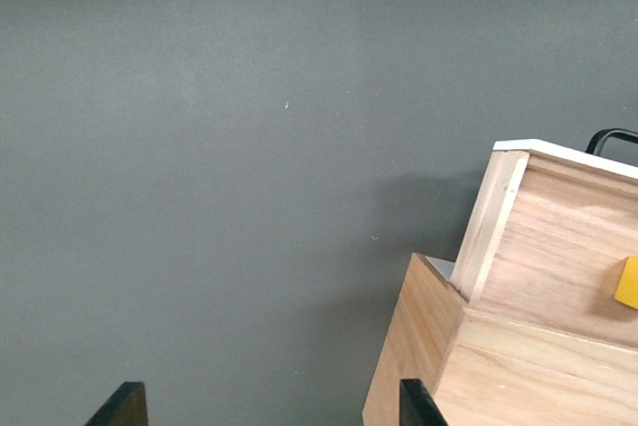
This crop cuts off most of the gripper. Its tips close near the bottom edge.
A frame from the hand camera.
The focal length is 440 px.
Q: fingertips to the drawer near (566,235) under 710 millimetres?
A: yes
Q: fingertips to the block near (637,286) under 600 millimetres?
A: yes
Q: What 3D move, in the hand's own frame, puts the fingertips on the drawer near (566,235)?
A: right 284 millimetres, then up 46 millimetres, then forward 288 millimetres
